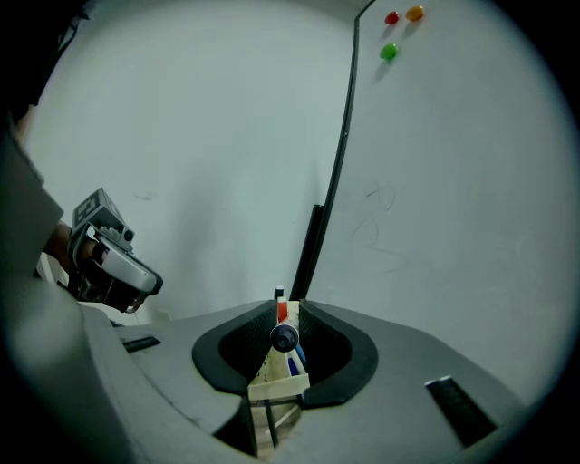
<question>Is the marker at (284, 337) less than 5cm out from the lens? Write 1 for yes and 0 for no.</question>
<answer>0</answer>
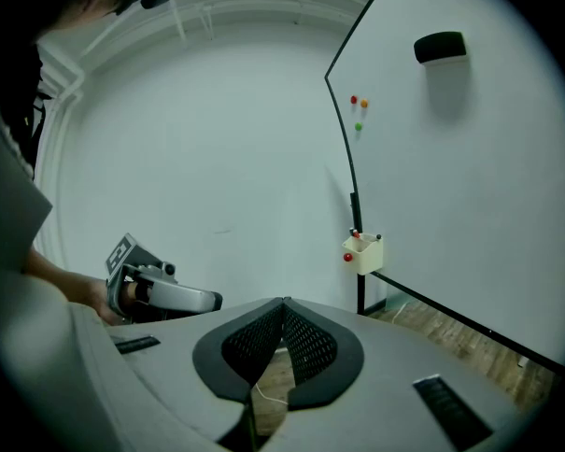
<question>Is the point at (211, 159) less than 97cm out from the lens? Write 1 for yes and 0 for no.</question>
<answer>1</answer>
